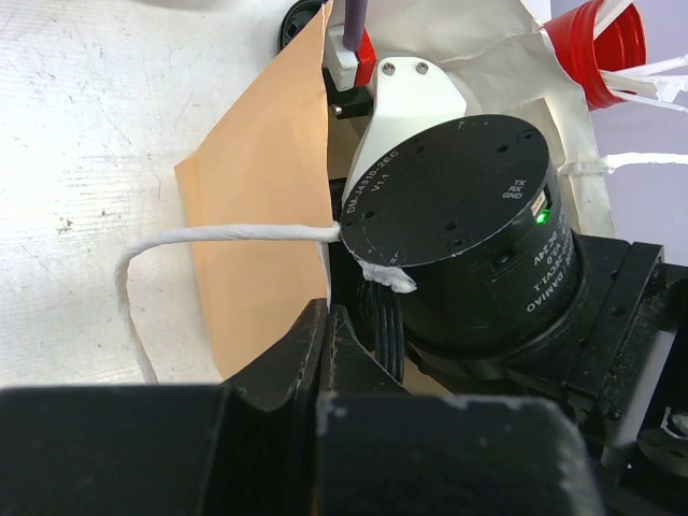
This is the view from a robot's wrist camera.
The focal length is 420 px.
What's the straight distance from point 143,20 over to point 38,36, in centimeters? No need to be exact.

Roughly 7 centimeters.

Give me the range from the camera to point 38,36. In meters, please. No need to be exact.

Roughly 0.29 meters.

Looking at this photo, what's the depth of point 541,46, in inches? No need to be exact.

Roughly 7 inches.

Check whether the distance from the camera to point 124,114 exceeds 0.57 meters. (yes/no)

No.

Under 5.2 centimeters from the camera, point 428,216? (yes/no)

No.

